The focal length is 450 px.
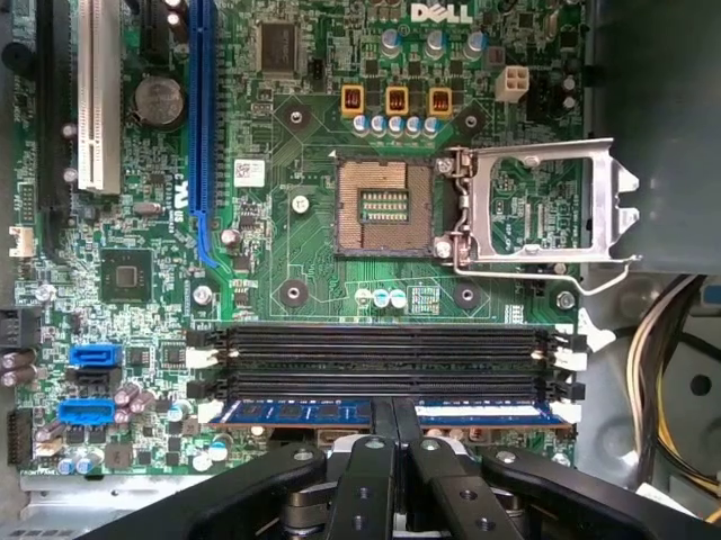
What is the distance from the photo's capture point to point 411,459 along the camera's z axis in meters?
0.11

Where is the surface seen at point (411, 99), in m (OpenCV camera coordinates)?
(0.022, -0.076, 0.190)

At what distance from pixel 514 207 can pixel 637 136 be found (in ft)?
0.17

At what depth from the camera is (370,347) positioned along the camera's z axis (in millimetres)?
189

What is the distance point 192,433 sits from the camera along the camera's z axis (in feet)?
0.63

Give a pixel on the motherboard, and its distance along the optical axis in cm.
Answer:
(294, 259), 19.2 cm

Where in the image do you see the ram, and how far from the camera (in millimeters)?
(294,413), 178 millimeters

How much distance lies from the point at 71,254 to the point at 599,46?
0.25 m

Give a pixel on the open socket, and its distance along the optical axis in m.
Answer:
[382,205], 0.191 m

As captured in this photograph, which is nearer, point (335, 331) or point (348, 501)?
point (348, 501)

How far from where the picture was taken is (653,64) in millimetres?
161

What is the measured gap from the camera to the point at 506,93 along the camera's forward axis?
0.603ft

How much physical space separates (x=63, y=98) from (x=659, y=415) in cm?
29.0

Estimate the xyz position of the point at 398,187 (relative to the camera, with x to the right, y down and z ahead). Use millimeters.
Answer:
(16, -38, 191)

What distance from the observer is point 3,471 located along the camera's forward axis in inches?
7.41

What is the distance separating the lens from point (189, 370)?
0.19 m

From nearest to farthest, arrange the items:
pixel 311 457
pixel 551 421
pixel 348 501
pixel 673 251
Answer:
pixel 348 501
pixel 311 457
pixel 673 251
pixel 551 421

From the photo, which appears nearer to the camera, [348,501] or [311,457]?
[348,501]

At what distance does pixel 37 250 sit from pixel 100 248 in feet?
0.09

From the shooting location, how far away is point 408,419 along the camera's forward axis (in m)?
0.14
